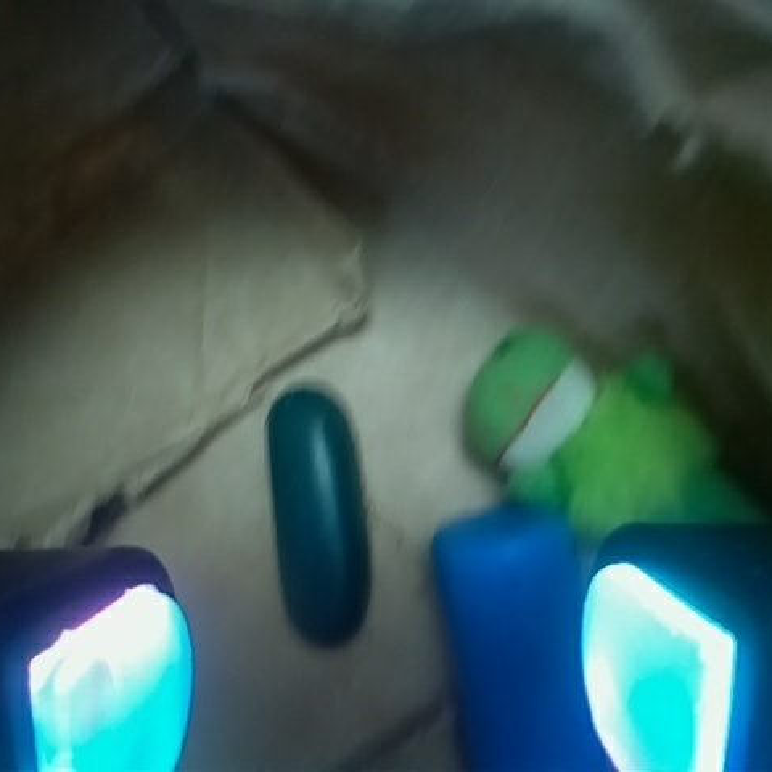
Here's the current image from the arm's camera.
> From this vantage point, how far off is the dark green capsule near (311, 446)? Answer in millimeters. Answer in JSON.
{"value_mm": 147}
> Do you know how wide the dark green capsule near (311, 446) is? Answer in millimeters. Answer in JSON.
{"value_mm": 25}
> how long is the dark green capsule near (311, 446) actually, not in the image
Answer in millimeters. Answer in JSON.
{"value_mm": 71}
